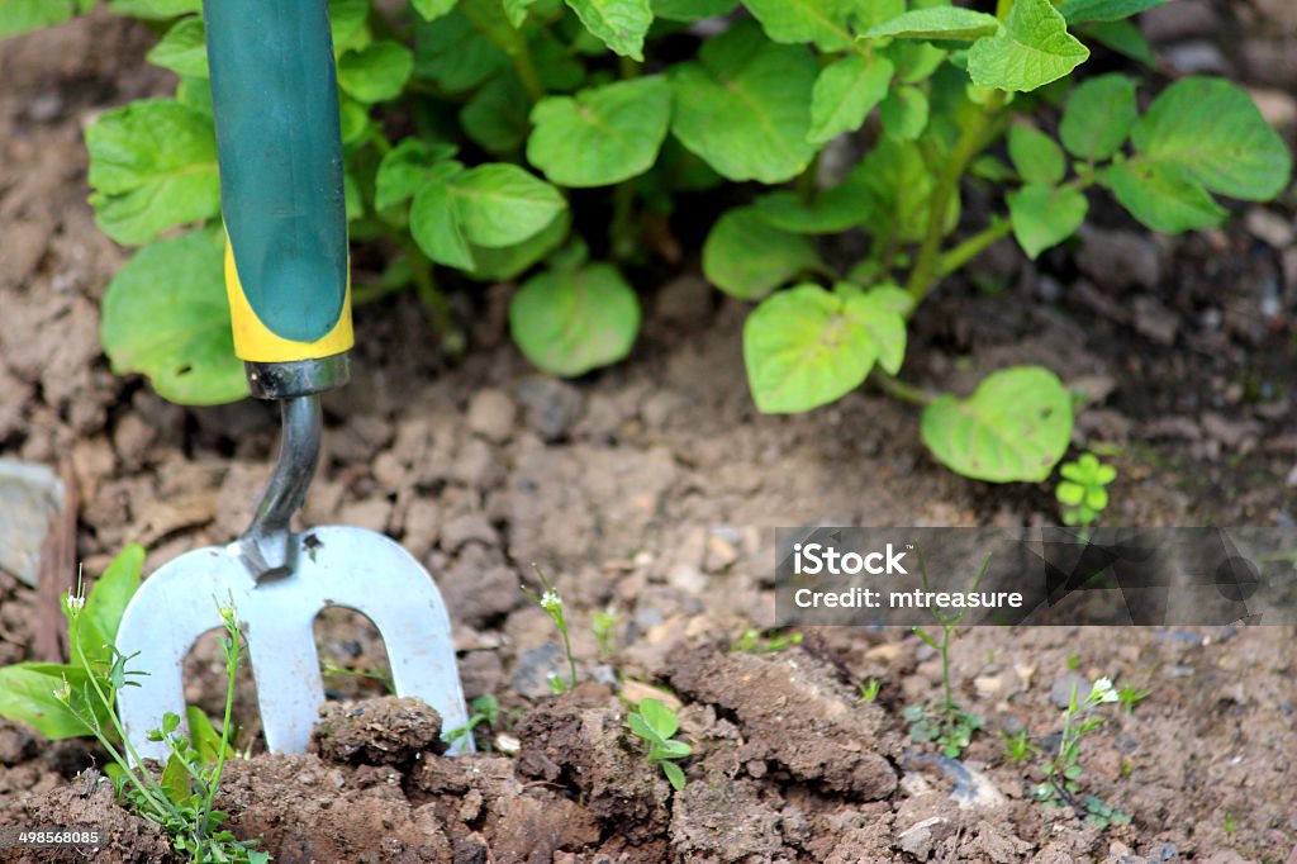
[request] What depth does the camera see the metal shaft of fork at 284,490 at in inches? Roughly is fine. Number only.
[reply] 20
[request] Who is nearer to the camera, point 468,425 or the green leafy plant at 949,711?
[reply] green leafy plant at 949,711
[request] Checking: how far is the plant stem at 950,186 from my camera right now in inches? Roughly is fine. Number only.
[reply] 22
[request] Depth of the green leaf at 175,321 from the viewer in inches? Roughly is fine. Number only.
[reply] 22
